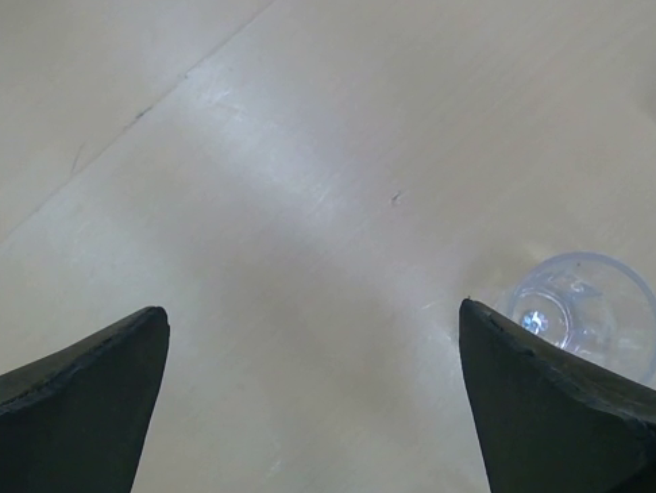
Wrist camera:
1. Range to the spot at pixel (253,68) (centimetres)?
31.2
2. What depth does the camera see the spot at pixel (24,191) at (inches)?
12.3
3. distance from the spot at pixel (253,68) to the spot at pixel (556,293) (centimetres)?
21.3
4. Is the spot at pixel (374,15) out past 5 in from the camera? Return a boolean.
true
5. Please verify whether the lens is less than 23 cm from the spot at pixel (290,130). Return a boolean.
false
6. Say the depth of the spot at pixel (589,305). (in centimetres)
28.3
